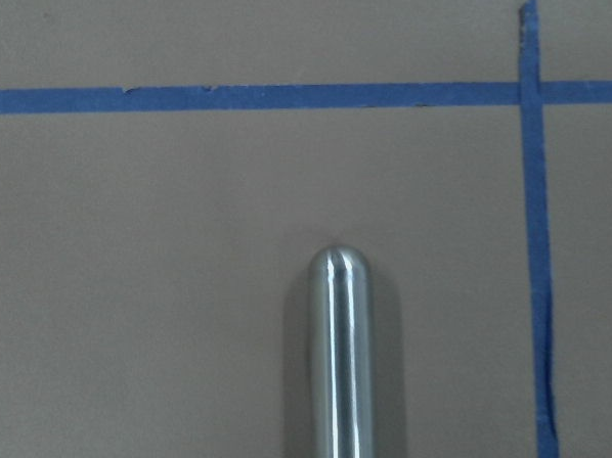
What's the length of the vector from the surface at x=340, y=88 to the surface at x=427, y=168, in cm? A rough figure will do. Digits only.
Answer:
5
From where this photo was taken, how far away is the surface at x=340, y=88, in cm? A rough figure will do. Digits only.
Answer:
19
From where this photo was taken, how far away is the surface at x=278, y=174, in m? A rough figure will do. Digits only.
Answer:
0.19
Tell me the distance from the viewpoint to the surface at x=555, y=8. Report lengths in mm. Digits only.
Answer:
201
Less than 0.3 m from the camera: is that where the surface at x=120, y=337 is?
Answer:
Yes.
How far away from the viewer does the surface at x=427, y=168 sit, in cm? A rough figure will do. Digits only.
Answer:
20
